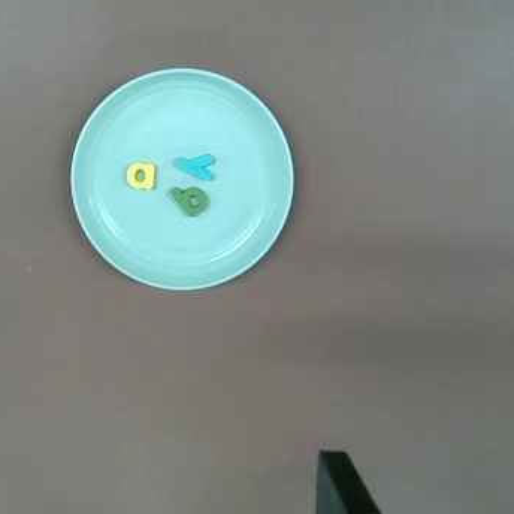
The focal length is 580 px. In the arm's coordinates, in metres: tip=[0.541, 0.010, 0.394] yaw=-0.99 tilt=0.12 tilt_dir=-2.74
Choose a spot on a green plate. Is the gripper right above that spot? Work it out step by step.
Green plate: at (232, 230)
Going straight down, the gripper lands at: (183, 219)
Offset right in the picture ≈ 0.046 m
Offset up in the picture ≈ -0.011 m
Picture right, in the arm's axes = (cos(yaw), sin(yaw)) = (cos(-0.99), sin(-0.99)) = (0.549, -0.836)
Picture up, in the arm's axes = (-sin(yaw), cos(yaw)) = (0.836, 0.549)
Move = offset right · picture right + offset up · picture up = 0.046 · (0.549, -0.836) + (-0.011) · (0.836, 0.549) = (0.016, -0.044) m
Goal = tip + move = (0.541, 0.010) + (0.016, -0.044) = (0.557, -0.034) m
Length of the move = √(0.016² + (-0.044)²) = 0.047 m
Lined up (within 0.02 m)? 0.047 ≥ 0.02, so no
